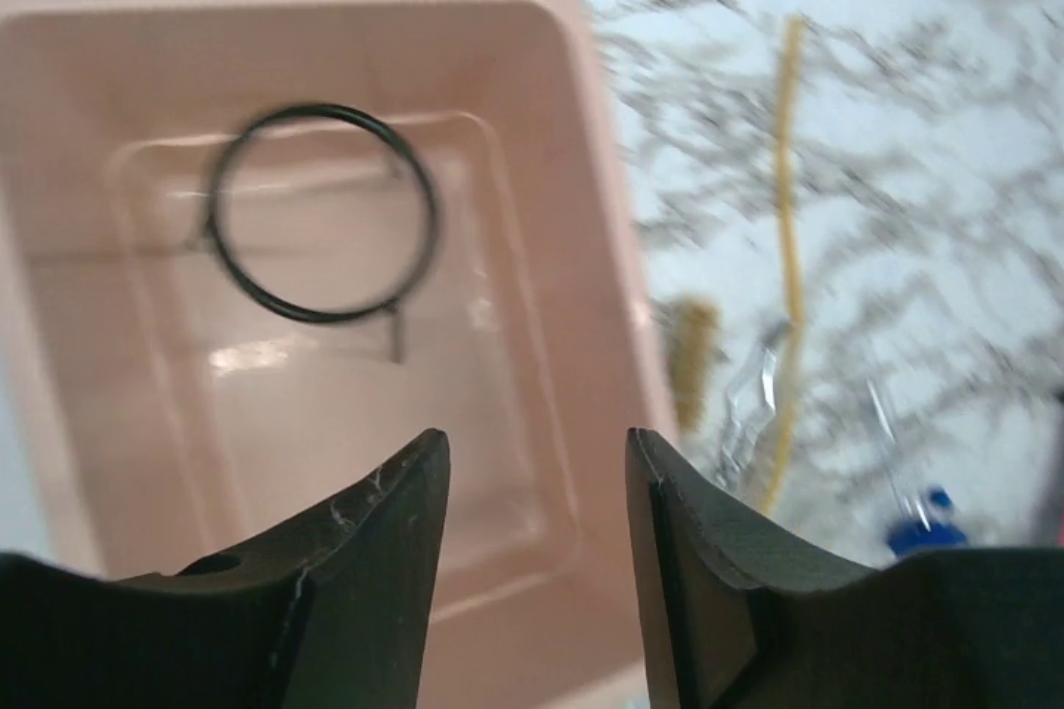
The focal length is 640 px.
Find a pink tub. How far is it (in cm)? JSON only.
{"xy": [608, 251], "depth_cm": 26.4}
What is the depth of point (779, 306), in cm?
46.2
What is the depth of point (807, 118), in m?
0.47
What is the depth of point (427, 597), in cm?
12.2
